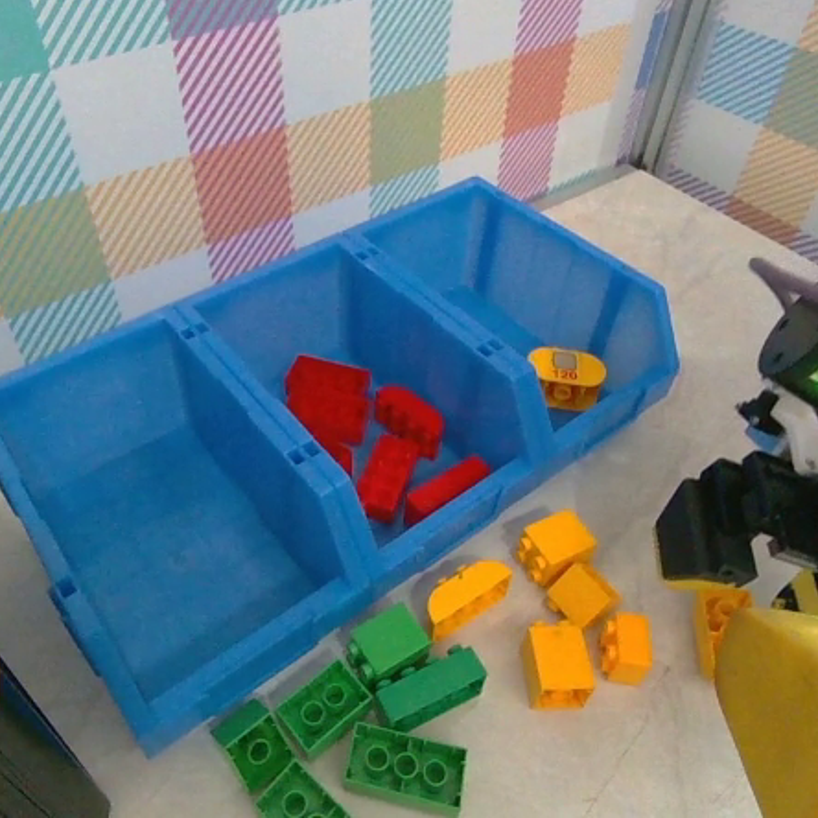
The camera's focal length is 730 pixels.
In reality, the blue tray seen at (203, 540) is 25.0 cm wide.
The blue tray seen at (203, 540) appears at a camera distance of 51.2 cm.
